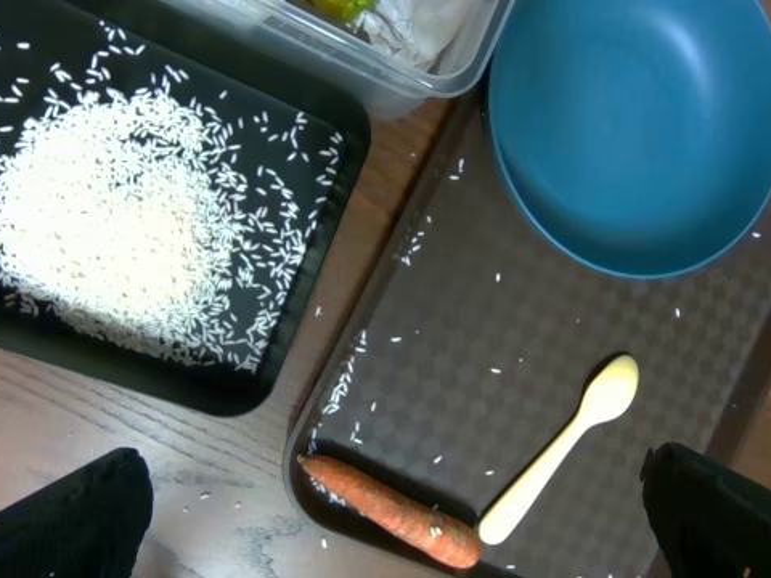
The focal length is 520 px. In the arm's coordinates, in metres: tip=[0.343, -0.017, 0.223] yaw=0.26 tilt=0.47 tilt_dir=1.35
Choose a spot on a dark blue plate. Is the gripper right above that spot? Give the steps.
Dark blue plate: at (640, 114)
Where the gripper would land: (302, 328)
Gap right in the image: about 0.227 m
Gap up in the image: about 0.146 m
Image right, in the arm's axes = (cos(yaw), sin(yaw)) = (cos(0.26), sin(0.26)) = (0.966, 0.257)
Image up, in the arm's axes = (-sin(yaw), cos(yaw)) = (-0.257, 0.966)
Move = gap right * image right + gap up * image up = 0.227 * (0.966, 0.257) + 0.146 * (-0.257, 0.966) = (0.182, 0.199) m
Goal = tip + move = (0.343, -0.017) + (0.182, 0.199) = (0.525, 0.182) m
Length of the move = sqrt(0.182^2 + 0.199^2) = 0.270 m
Lined up (within 0.02 m)? 0.270 >= 0.02, so no
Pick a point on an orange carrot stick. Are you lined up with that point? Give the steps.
Orange carrot stick: at (418, 524)
Where the gripper would land: (302, 328)
Gap right in the image: about 0.070 m
Gap up in the image: about -0.121 m
Image right, in the arm's axes = (cos(yaw), sin(yaw)) = (cos(0.26), sin(0.26)) = (0.966, 0.257)
Image up, in the arm's axes = (-sin(yaw), cos(yaw)) = (-0.257, 0.966)
Move = gap right * image right + gap up * image up = 0.070 * (0.966, 0.257) + (-0.121) * (-0.257, 0.966) = (0.099, -0.099) m
Goal = tip + move = (0.343, -0.017) + (0.099, -0.099) = (0.442, -0.116) m
Length of the move = sqrt(0.099^2 + (-0.099)^2) = 0.140 m
Lined up (within 0.02 m)? 0.140 >= 0.02, so no
